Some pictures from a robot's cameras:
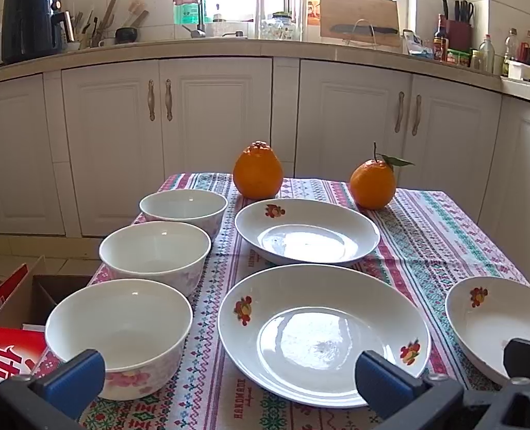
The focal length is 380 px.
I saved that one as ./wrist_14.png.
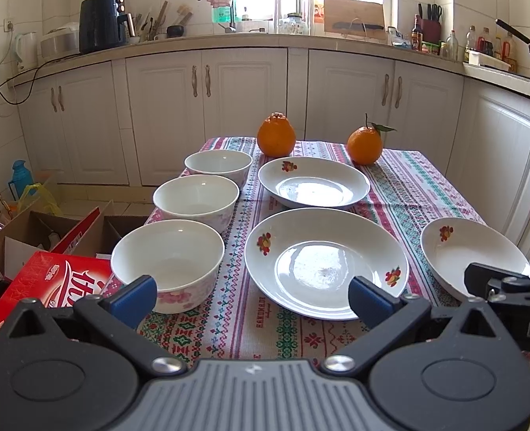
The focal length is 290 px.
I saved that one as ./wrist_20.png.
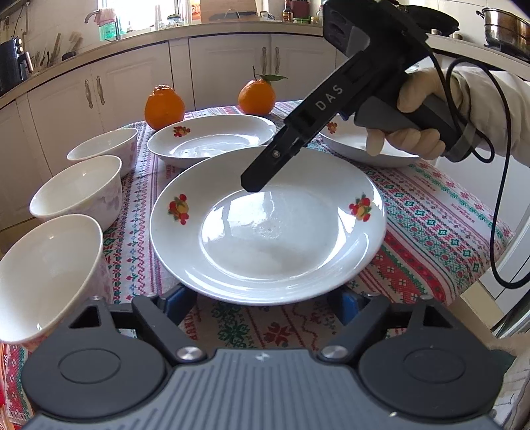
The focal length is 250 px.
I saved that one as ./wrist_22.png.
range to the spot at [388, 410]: 0.037 m
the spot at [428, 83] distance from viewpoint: 0.143 m
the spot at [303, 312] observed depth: 0.148 m
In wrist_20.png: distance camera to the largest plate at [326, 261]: 0.334 m
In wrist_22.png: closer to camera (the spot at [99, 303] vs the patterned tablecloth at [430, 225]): the spot at [99, 303]
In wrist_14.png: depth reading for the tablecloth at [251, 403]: 0.256 m
